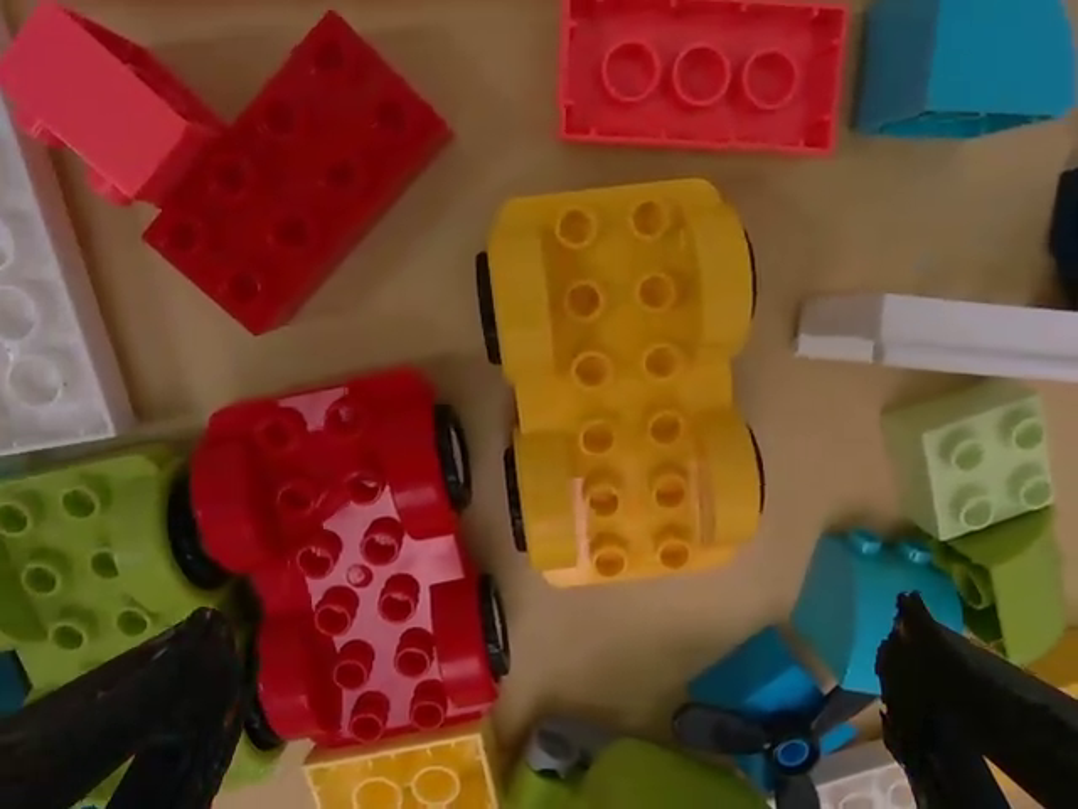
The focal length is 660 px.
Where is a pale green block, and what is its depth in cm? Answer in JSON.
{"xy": [974, 455], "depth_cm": 16.8}
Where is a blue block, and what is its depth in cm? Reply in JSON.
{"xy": [971, 66], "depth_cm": 13.6}
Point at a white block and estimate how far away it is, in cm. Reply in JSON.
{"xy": [960, 336], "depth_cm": 13.9}
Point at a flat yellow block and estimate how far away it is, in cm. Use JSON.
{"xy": [405, 772], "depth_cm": 17.5}
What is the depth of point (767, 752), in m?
0.180
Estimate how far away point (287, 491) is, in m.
0.148
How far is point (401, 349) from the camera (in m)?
0.173
